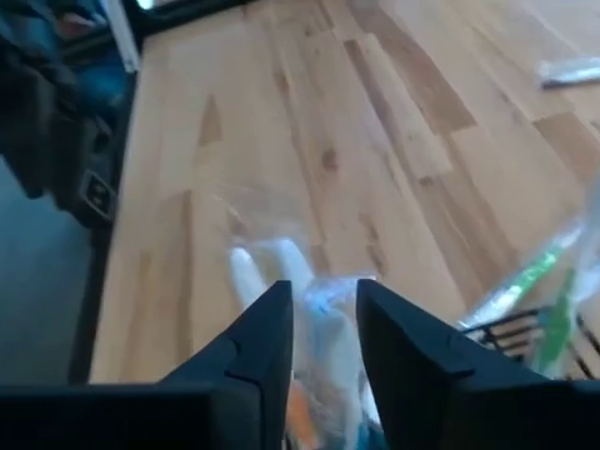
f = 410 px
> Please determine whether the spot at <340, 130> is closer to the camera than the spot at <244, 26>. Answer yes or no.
Yes.
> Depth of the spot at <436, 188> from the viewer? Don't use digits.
Thirty-seven centimetres.
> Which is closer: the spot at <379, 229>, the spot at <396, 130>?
The spot at <379, 229>.
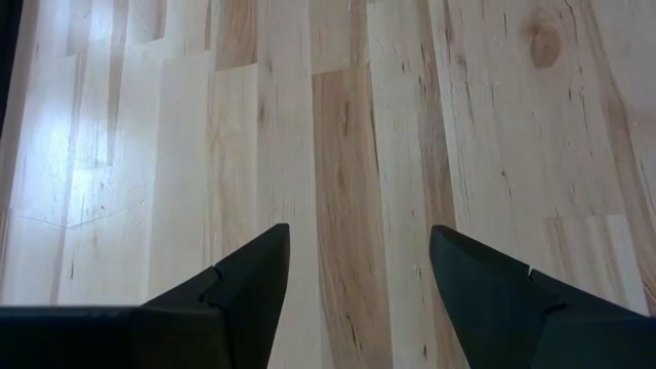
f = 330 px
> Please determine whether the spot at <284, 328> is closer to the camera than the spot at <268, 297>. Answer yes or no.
No.
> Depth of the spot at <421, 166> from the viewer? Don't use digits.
Twenty-one centimetres.
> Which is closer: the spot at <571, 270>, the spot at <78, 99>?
The spot at <571, 270>.
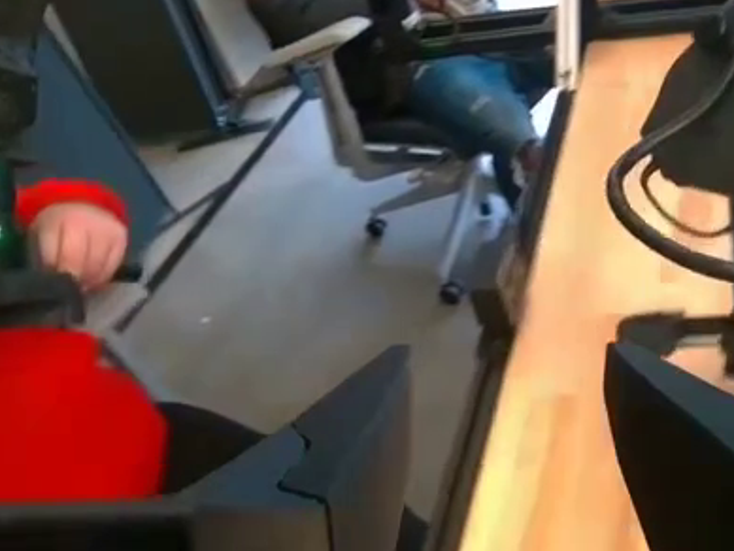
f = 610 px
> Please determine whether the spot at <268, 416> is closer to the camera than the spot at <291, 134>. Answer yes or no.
Yes.
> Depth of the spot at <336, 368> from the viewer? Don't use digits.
One hundred fifty-eight centimetres.
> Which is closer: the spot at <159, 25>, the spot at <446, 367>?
The spot at <446, 367>.
